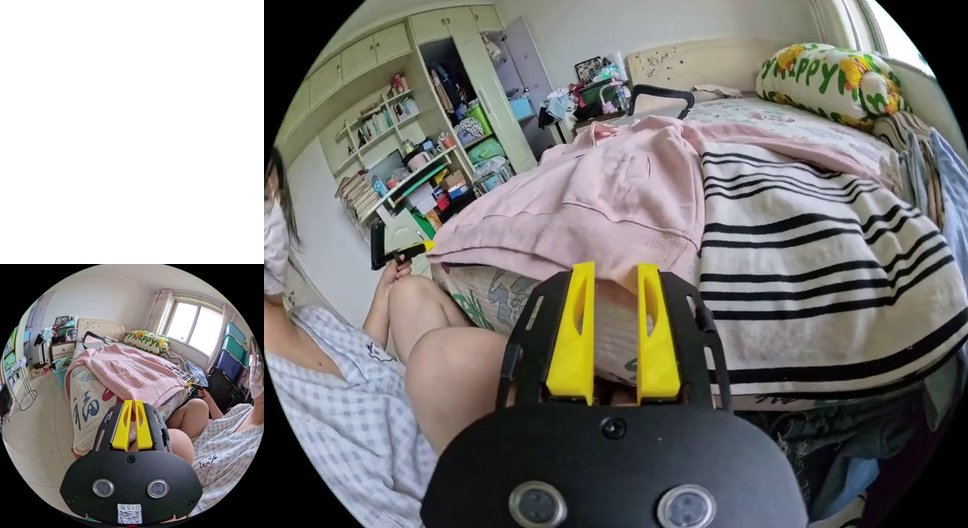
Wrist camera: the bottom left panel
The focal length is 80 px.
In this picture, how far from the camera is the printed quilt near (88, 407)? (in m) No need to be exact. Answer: The printed quilt near (88, 407) sits 0.19 meters from the camera.
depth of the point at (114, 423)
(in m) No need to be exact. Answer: From the lens, the point at (114, 423) is about 0.08 meters away.
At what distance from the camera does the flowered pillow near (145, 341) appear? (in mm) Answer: From the viewpoint of this photo, the flowered pillow near (145, 341) is 1470 millimeters away.
